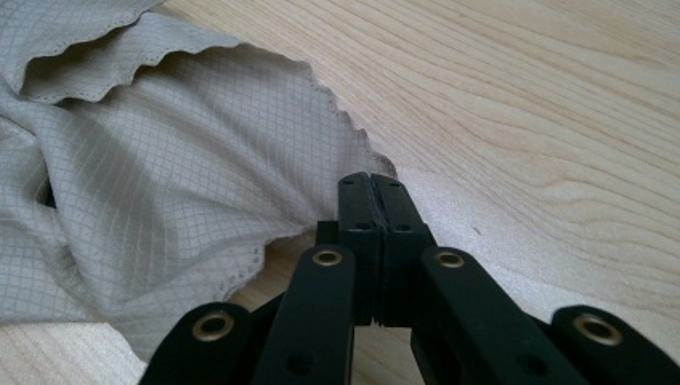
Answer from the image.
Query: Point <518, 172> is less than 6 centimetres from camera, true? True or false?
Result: false
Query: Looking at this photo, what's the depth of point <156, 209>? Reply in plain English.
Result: Point <156, 209> has a depth from the camera of 9.5 centimetres.
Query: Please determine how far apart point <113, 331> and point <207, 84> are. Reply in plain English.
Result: A straight line from point <113, 331> to point <207, 84> would be 7.8 centimetres long.
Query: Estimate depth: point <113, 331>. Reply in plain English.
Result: Along the camera's viewing axis, point <113, 331> is 9.3 centimetres out.
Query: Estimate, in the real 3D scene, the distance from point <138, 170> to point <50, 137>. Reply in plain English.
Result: The Euclidean distance from point <138, 170> to point <50, 137> measures 2.5 centimetres.
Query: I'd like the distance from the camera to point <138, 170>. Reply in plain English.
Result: The z-distance from the camera to point <138, 170> is 9.9 centimetres.
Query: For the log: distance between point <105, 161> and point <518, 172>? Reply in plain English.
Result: In the real scene, point <105, 161> and point <518, 172> are separated by 13.1 centimetres, point to point.
